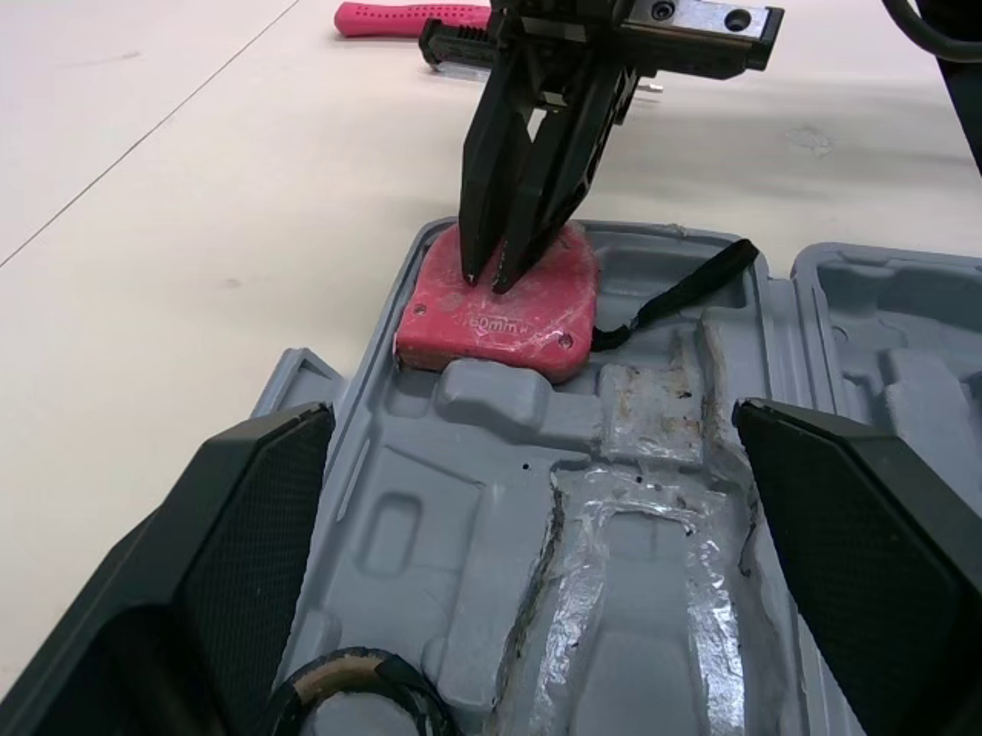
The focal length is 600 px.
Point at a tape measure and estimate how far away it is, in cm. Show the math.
Position in the image: (499, 316)
Opposite edges: (414, 288), (596, 306)
Apparent size = √((596 − 414)² + (306 − 288)²) = 183 px
True size ≈ 5.9 cm
Distance from the camera = focal length × true size / apparent size = 600 × 5.9 / 183 = 19.3 cm
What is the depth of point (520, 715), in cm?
13.0
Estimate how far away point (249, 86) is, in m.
0.383
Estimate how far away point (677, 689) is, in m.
0.130
